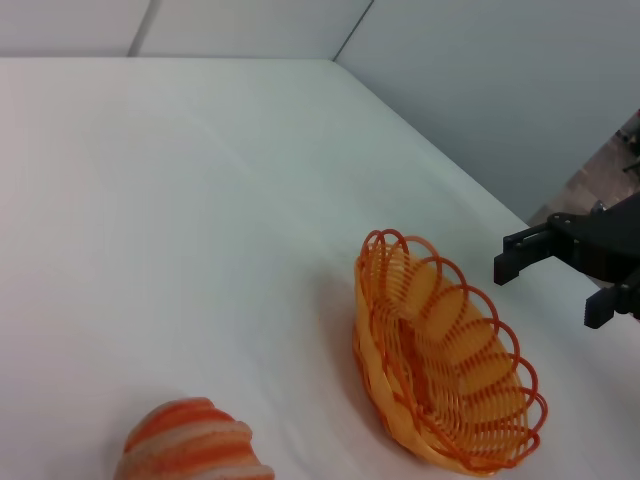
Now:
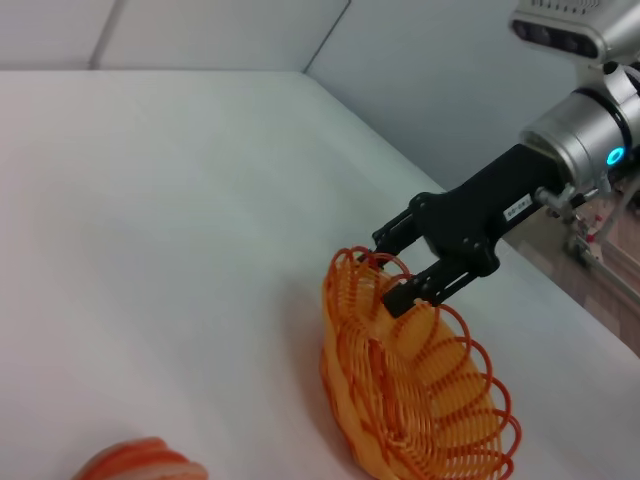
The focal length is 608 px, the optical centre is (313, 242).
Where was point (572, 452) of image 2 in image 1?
[599, 435]
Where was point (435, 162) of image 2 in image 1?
[463, 151]
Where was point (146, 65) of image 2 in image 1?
[182, 54]
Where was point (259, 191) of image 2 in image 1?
[292, 176]
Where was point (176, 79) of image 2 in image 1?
[211, 68]
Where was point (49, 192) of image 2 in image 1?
[96, 173]
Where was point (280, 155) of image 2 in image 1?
[311, 142]
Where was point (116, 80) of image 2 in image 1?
[154, 68]
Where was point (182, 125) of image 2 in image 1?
[217, 112]
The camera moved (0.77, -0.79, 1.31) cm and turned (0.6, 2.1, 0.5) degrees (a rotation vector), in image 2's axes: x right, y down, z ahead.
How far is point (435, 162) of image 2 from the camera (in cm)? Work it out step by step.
Same point in image 1: (463, 151)
Lens distortion: small
With the camera's turn undone = (463, 151) rotated by (-0.6, -2.1, -0.5) degrees = (439, 157)
Disparity in y = 157 - 162 = -5 px, too small to triangulate
Depth by eye ≈ 83.4 cm
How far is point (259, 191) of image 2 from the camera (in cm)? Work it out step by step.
Same point in image 1: (292, 176)
Lens distortion: small
With the camera's turn undone = (292, 176) rotated by (-0.6, -2.1, -0.5) degrees = (269, 183)
Disparity in x = 269 - 259 = 10 px
Pixels from centre = 269 - 313 = -44 px
Depth = (focal length * move right - pixels from centre * move ahead) / disparity = (608 * 0.77 - (-44) * 1.31) / 10 = (468.16 - (-57.64)) / 10 = 525.8 / 10 = 52.6 cm
